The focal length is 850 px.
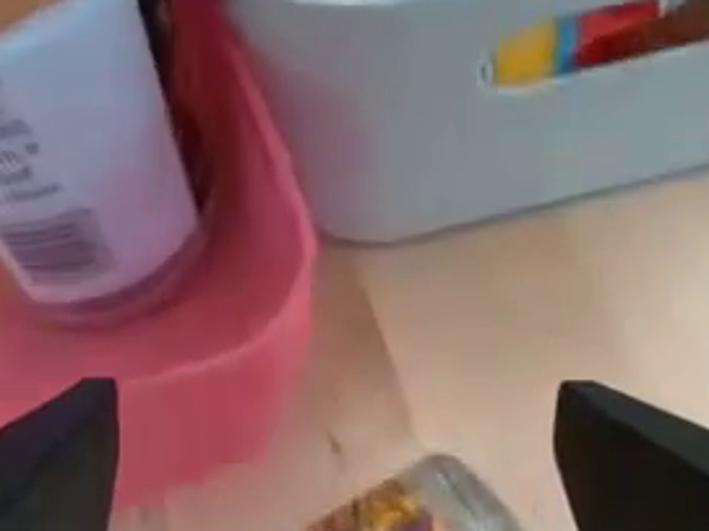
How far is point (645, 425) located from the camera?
0.304 feet

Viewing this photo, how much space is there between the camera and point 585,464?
0.10m

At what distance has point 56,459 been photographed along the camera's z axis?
0.08 meters

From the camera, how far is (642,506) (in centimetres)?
9.0

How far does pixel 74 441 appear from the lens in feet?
0.28
